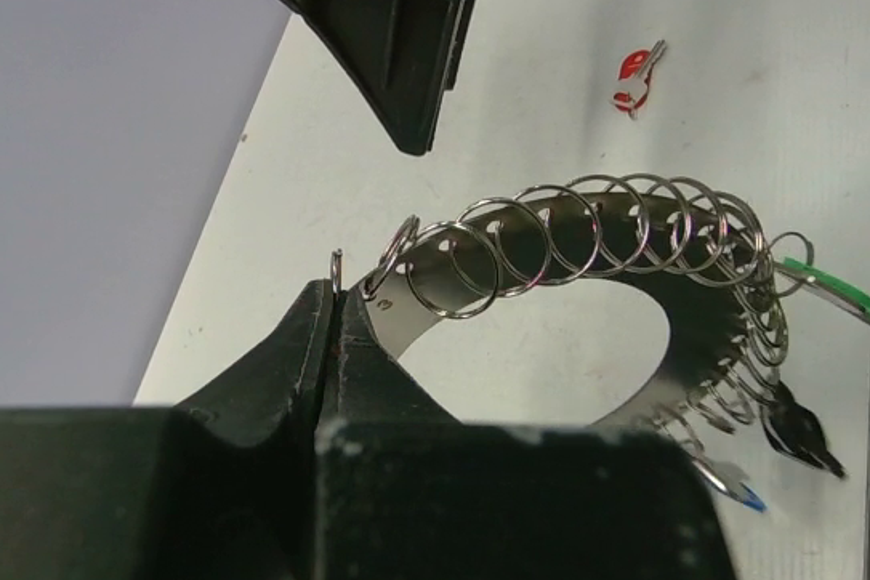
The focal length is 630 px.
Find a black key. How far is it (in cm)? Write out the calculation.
Position in the image: (803, 430)
Edge pixels: (786, 456), (820, 422)
Size in pixels = √((820 − 786)² + (456 − 422)²) = 48 px
True size ≈ 2.1 cm
Distance from the camera = focal length × true size / size in pixels = 630 × 2.1 / 48 = 27.6 cm
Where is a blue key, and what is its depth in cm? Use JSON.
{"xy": [739, 489], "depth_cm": 28.5}
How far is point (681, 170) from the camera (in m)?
0.375
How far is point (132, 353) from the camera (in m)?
0.767
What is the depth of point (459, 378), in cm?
42.5
